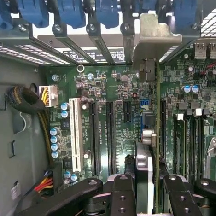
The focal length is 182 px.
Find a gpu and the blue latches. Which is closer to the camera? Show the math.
Gpu: pixel (144, 165), depth ≈ 12.2 cm
Blue latches: pixel (72, 11), depth ≈ 9.3 cm
Depths: 9.3 < 12.2
Answer: blue latches
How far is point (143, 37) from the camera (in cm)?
10.3
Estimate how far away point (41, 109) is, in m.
0.173
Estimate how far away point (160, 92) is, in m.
0.221
